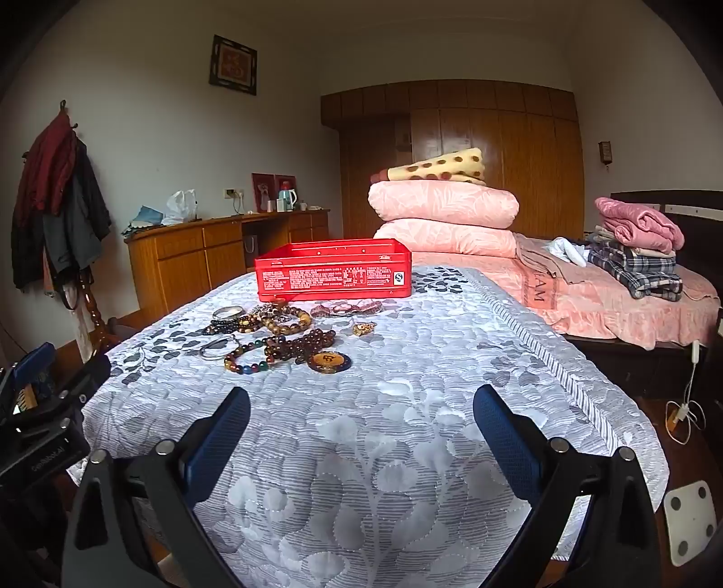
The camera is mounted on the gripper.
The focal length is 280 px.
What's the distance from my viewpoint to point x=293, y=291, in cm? Roughly 42.6 cm.
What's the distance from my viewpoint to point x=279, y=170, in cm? Roughly 290.4 cm.
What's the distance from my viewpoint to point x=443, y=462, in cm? Roughly 13.4 cm.
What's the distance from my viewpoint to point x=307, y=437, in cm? Roughly 15.8 cm.
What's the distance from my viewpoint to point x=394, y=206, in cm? Roughly 115.0 cm.
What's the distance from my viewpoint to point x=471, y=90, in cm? Roughly 261.7 cm.
